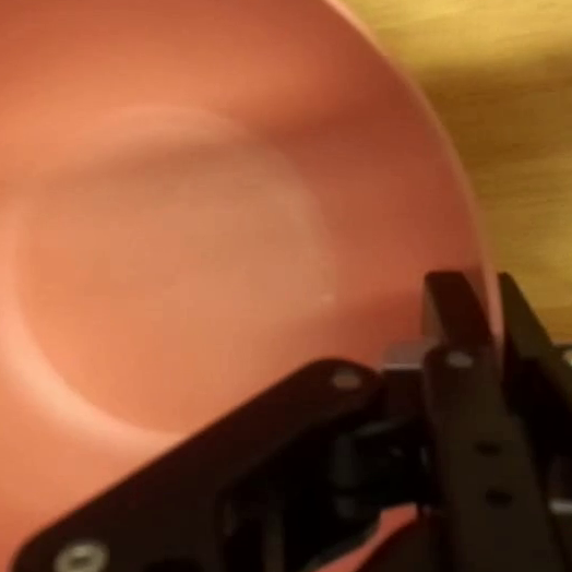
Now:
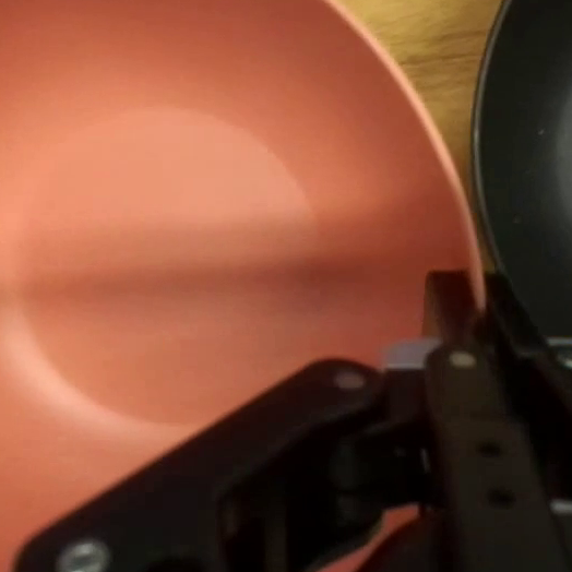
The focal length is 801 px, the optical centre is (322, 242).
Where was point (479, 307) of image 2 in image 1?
on the gripper
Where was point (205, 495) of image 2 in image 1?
on the gripper
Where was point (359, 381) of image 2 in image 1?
on the gripper
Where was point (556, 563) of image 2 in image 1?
on the gripper
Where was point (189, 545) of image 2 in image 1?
on the gripper
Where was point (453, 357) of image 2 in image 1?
on the gripper
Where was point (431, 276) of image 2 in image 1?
on the gripper
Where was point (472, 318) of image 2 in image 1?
on the gripper
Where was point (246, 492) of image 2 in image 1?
on the gripper
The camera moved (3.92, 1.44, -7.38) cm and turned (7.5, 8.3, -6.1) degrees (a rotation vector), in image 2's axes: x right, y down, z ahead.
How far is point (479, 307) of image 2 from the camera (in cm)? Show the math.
In image 1: it moves with the camera, so can't triangulate
Depth ≈ 15.4 cm
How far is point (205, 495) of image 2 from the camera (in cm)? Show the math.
In image 1: it moves with the camera, so can't triangulate
Depth ≈ 9.4 cm
